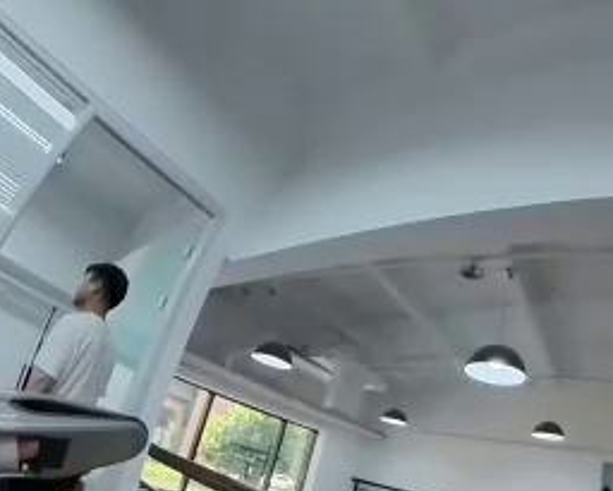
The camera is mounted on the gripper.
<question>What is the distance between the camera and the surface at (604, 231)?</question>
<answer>about 1.01 m</answer>
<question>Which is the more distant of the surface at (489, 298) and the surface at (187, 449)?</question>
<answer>the surface at (187, 449)</answer>
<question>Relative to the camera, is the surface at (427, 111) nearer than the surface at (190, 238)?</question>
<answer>yep</answer>
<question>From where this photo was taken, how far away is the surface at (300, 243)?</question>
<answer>about 1.93 m</answer>
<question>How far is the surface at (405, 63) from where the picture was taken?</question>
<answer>about 2.42 m</answer>
